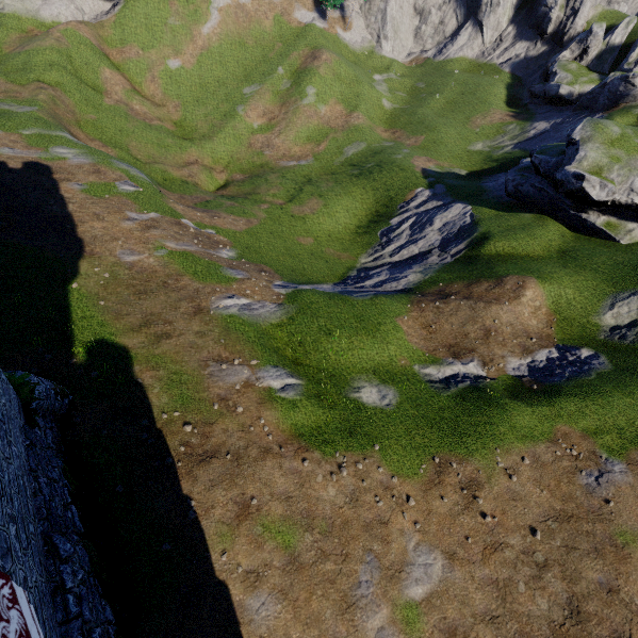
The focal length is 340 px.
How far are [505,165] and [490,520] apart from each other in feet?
148

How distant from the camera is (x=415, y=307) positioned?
82.0 ft

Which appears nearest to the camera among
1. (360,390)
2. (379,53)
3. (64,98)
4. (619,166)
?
(360,390)

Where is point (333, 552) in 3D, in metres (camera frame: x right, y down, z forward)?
(0.53, 8.60, 12.46)

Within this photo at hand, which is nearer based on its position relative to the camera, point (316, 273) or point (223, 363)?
point (223, 363)

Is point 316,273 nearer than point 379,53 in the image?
Yes

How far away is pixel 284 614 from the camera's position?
1086 cm

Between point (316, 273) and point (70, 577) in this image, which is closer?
point (70, 577)

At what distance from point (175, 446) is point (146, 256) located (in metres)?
14.8

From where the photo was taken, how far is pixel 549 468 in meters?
15.8

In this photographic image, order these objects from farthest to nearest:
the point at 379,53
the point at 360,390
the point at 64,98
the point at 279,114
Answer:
the point at 379,53 → the point at 279,114 → the point at 64,98 → the point at 360,390

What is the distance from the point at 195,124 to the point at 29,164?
2741cm

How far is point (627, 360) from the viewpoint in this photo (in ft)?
67.5

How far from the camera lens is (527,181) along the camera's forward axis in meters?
33.4

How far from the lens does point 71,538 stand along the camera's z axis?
9.35 metres

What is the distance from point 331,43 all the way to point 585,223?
52.9 meters

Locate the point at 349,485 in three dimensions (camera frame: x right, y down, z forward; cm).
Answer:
(128, 703, 1434)

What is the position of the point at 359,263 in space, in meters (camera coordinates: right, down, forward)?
(4.10, -5.65, 35.09)

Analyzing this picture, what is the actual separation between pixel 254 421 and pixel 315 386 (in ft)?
14.7

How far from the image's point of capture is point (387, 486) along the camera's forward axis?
1476cm

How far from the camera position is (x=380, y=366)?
20.5m

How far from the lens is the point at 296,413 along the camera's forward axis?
16.3 m

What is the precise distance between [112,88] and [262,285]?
40498 mm
